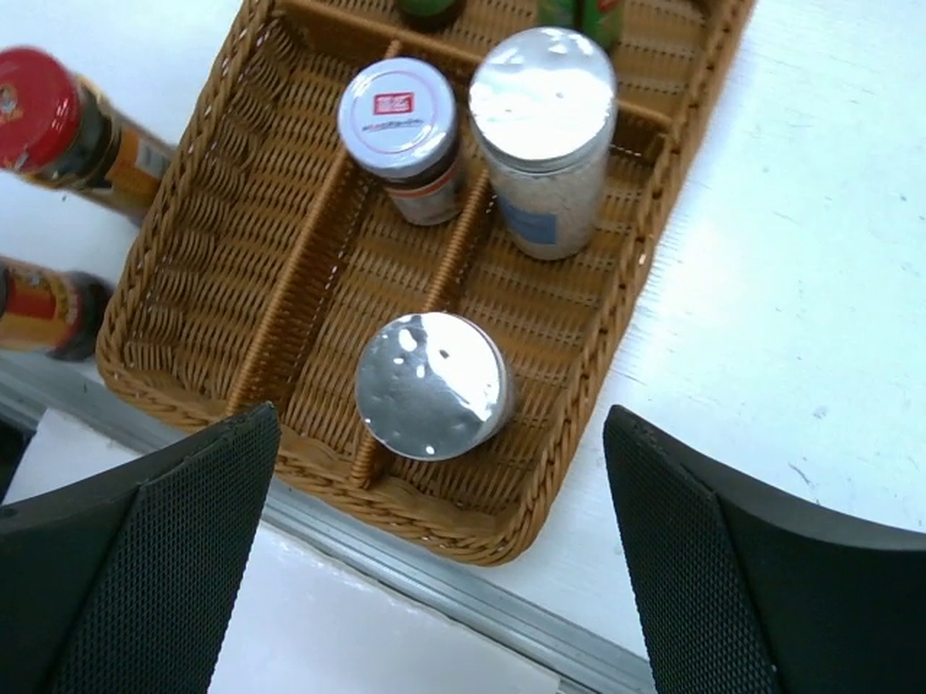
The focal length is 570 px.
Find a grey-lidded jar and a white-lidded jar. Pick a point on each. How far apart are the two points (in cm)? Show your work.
Grey-lidded jar: pixel (436, 383), depth: about 21.4 cm
White-lidded jar: pixel (544, 87), depth: about 22.3 cm
Difference across the image: about 12.4 cm
Depth difference = 22.3 - 21.4 = 0.9 cm
Total distance = sqrt(difference across the image^2 + depth difference^2) = sqrt(12.4^2 + 0.9^2) = 12.4 cm
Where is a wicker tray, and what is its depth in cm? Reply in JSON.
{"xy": [271, 259], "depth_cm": 39.7}
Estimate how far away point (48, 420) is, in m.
0.42
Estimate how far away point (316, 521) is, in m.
0.38
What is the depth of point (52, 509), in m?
0.08
